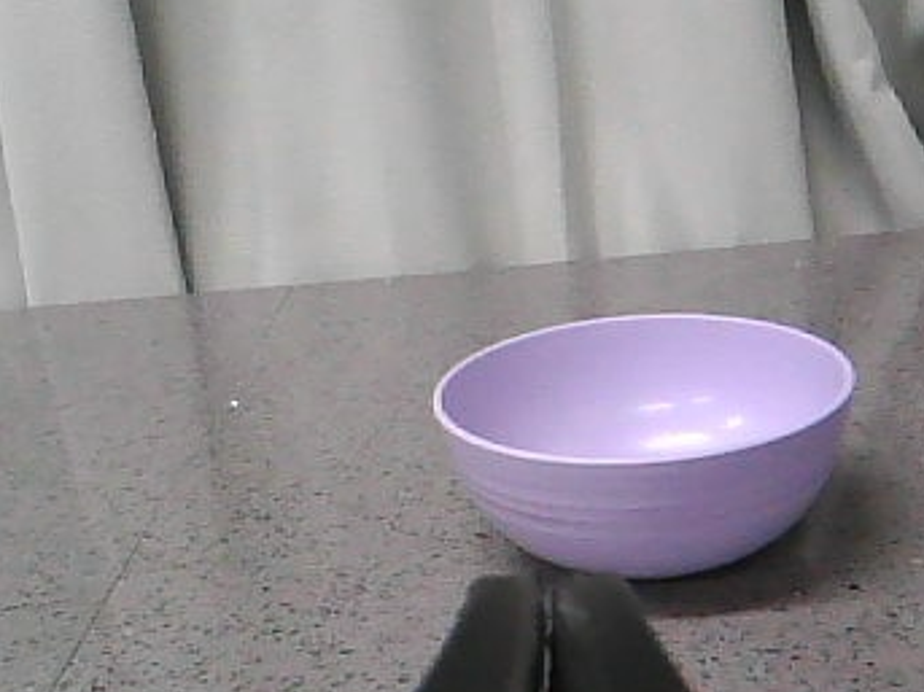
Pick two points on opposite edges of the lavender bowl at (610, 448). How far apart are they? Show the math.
Physical size ≈ 11.3 cm
Opposite edges: (453, 456), (838, 437)
Size in the image = sqrt((838 - 453)^2 + (456 - 437)^2) = 385 px
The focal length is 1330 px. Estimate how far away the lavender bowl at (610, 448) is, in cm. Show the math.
Depth = focal length * physical size / size in the image = 1330 * 11.3 / 385 = 39.0 cm
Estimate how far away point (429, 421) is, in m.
0.56
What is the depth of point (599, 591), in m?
0.11
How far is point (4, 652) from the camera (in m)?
0.40
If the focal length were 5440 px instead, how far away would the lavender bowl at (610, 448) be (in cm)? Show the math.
Depth = focal length * physical size / size in the image = 5440 * 11.3 / 385 = 159.7 cm
